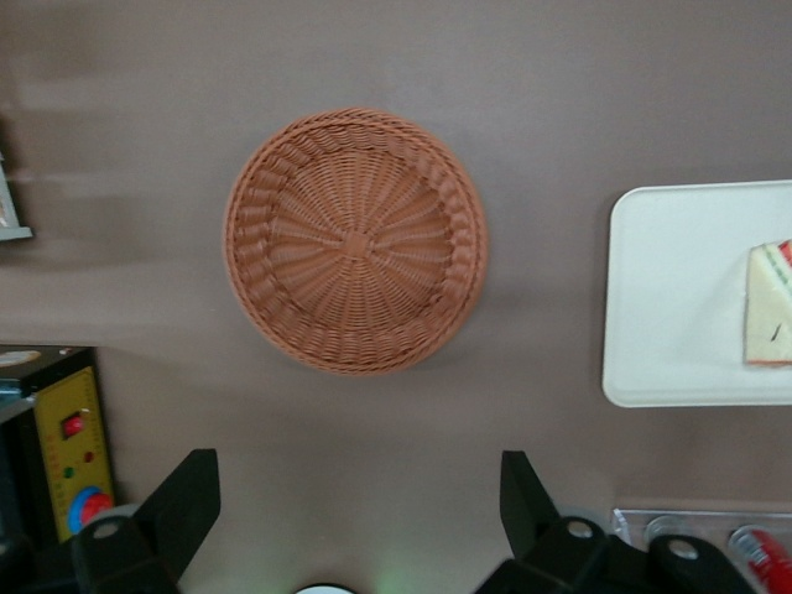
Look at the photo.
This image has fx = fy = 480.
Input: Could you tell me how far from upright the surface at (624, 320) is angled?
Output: About 90 deg
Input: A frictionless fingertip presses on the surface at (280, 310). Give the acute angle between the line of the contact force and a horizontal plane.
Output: About 34 deg
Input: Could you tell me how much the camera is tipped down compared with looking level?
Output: About 76 deg
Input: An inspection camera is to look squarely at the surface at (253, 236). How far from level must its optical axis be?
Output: About 33 deg
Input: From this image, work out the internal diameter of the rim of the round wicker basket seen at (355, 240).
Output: About 27.5 centimetres
